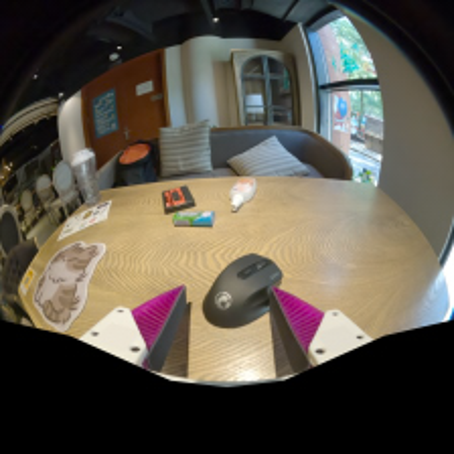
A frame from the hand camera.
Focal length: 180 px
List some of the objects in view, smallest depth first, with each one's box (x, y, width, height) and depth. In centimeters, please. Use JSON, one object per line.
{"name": "black computer mouse", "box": [203, 253, 79, 75], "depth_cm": 18.9}
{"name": "blue green small box", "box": [172, 211, 43, 16], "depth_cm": 36.0}
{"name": "white glue bottle", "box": [229, 176, 28, 37], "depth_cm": 44.1}
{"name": "black red box", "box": [162, 186, 33, 29], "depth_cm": 44.2}
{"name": "clear plastic cup", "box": [71, 148, 28, 57], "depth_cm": 44.6}
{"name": "white sticker sheet", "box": [57, 201, 54, 40], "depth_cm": 47.5}
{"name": "gray sofa", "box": [97, 126, 256, 65], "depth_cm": 109.6}
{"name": "striped pillow", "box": [227, 136, 83, 40], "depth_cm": 114.9}
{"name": "black backpack", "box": [114, 140, 44, 46], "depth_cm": 120.4}
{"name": "striped pillow", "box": [160, 120, 53, 56], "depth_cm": 126.6}

